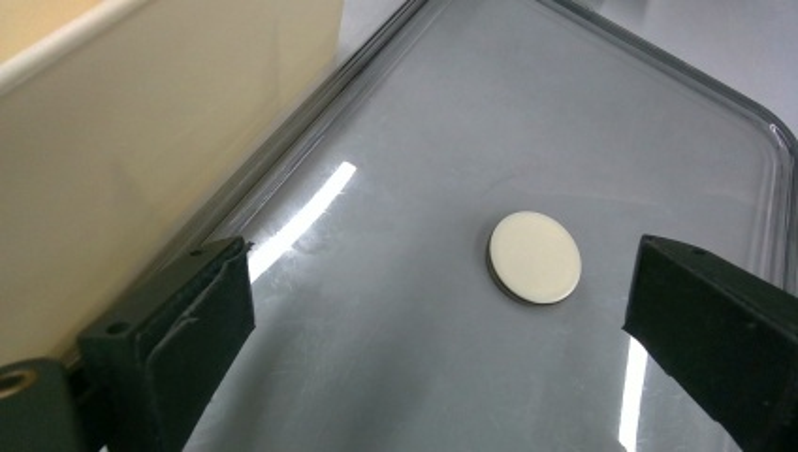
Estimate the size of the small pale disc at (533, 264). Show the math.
True span ≈ 3.5 cm
Edge pixels: (533, 211), (533, 304)
Apparent span = 304 - 211 = 93 px
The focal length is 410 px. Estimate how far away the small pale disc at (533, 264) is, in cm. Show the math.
Depth = focal length × true span / apparent span = 410 × 3.5 / 93 = 15.4 cm
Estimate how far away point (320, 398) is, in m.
0.12
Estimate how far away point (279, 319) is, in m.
0.13
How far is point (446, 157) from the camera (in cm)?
16.3
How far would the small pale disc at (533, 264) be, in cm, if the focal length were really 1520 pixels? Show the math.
Depth = focal length × true span / apparent span = 1520 × 3.5 / 93 = 57.2 cm
